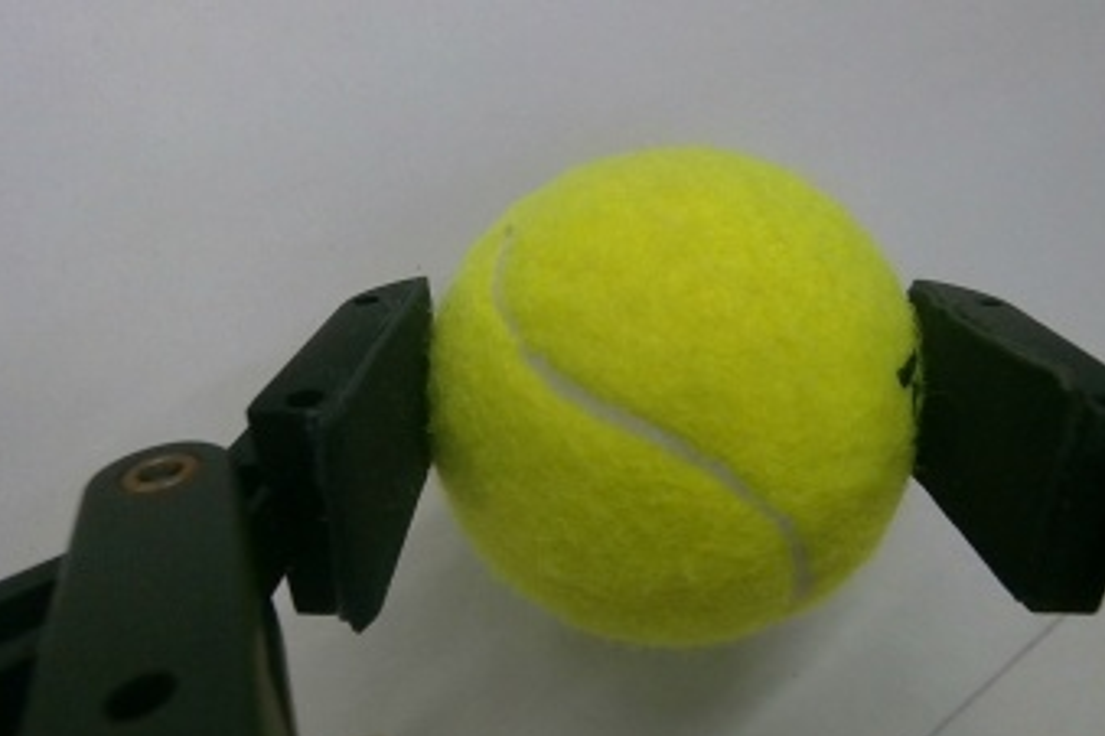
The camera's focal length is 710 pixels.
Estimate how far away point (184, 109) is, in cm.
16.4
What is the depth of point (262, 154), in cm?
16.1
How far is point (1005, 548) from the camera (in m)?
0.08
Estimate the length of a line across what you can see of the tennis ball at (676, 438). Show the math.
Physical size ~ 5.4 cm
Endpoints: (676, 148), (676, 646)
Size in the image = 646 - 148 = 498 px
